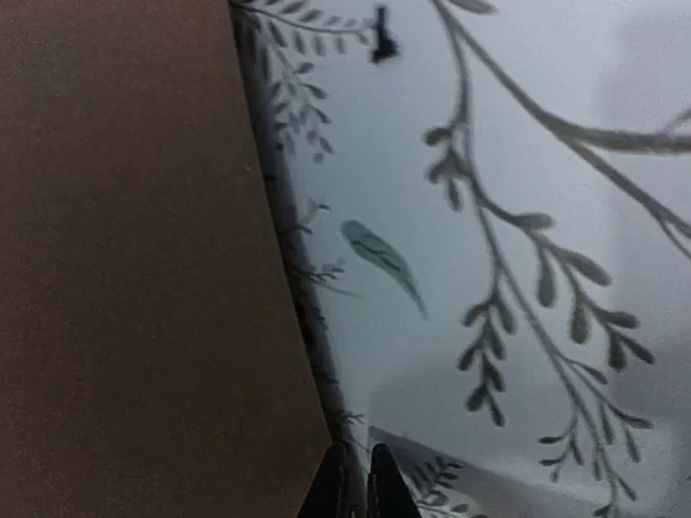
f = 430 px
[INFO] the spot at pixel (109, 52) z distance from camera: 0.062 m.
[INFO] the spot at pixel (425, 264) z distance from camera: 0.074 m.
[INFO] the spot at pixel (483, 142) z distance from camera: 0.059 m.
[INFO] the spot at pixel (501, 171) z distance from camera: 0.059 m.
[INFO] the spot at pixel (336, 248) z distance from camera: 0.091 m.
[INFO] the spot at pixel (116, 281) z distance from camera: 0.067 m.
